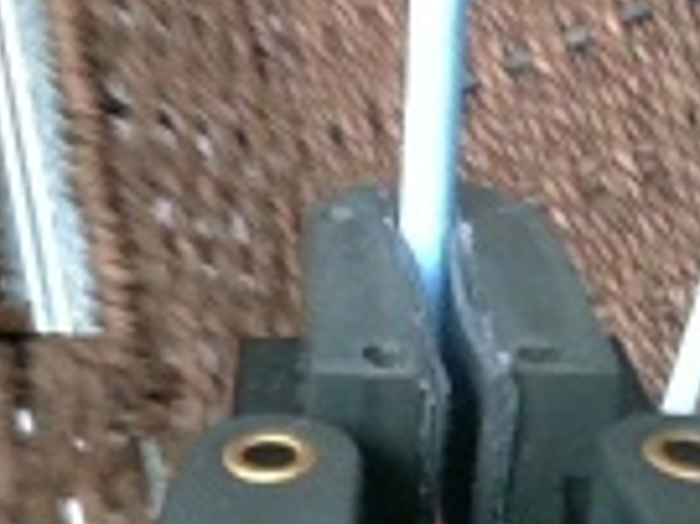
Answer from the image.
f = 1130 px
Prompt: how far the surface at (583, 215) from the surface at (215, 474)
Response: 162 millimeters

Prompt: Estimate, in the real 3D scene, the distance from the surface at (396, 282) to the surface at (292, 464).
Response: 22 millimeters

Prompt: Tell me the distance from the viewpoint to the surface at (282, 391).
Response: 88 millimeters

Prompt: Hey, which is nearer the camera, the surface at (583, 215) or the surface at (292, 464)?
Response: the surface at (292, 464)

